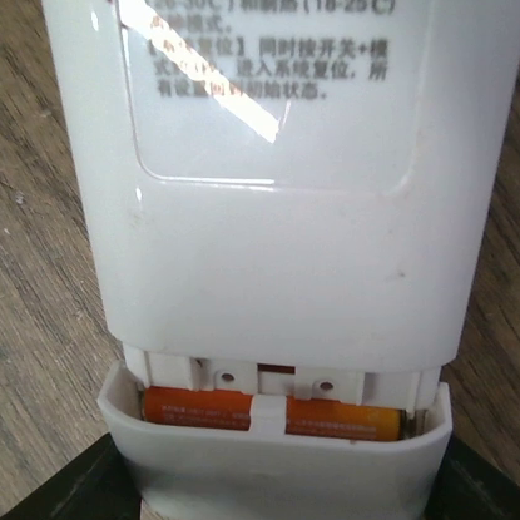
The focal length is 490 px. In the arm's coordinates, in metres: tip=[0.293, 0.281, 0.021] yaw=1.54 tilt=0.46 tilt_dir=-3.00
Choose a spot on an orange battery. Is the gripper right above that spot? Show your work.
Orange battery: at (224, 410)
Where the gripper would land: (301, 462)
Offset right in the picture ≈ -0.011 m
Offset up in the picture ≈ 0.014 m
Picture right, in the arm's axes = (cos(yaw), sin(yaw)) = (cos(1.54), sin(1.54)) = (0.031, 1.000)
Picture up, in the arm's axes = (-sin(yaw), cos(yaw)) = (-1.000, 0.031)
Move = offset right · picture right + offset up · picture up = -0.011 · (0.031, 1.000) + 0.014 · (-1.000, 0.031) = (-0.014, -0.011) m
Goal = tip + move = (0.293, 0.281) + (-0.014, -0.011) = (0.279, 0.270) m
Length of the move = √((-0.014)² + (-0.011)²) = 0.018 m
Lined up (within 0.02 m)? 0.018 < 0.02, so yes
